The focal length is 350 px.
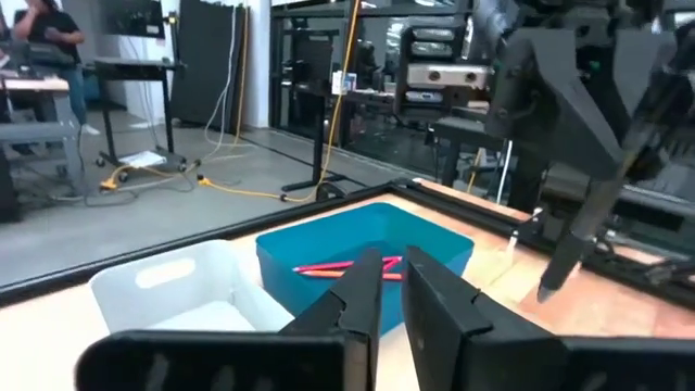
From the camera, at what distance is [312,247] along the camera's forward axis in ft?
1.709

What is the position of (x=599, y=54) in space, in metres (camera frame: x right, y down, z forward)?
(0.130, -0.075, 0.181)

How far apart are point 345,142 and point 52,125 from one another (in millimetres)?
2846

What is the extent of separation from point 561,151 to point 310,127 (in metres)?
5.081

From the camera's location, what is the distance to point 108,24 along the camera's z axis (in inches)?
107.06

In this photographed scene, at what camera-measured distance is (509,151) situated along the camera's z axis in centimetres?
98.3

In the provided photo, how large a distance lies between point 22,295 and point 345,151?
4.178 m

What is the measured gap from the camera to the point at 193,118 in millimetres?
4380

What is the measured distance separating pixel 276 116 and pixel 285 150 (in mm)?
1051

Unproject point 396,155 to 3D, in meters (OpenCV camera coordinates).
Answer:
(0.535, -0.501, 4.094)

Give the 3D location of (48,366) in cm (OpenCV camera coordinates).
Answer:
(-28.0, 15.5, 32.2)

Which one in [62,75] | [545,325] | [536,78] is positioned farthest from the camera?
[62,75]

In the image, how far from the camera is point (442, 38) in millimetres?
188

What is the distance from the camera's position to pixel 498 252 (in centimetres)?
62.3

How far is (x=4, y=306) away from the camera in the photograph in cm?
38.5

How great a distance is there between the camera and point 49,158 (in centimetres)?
263.8

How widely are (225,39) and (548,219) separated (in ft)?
14.999

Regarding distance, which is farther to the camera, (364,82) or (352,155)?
(352,155)

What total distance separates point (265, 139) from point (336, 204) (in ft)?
14.692

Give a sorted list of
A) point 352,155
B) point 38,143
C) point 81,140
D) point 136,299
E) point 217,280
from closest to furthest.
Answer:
point 136,299
point 217,280
point 38,143
point 81,140
point 352,155

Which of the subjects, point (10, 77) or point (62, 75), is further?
point (62, 75)

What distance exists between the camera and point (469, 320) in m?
0.061
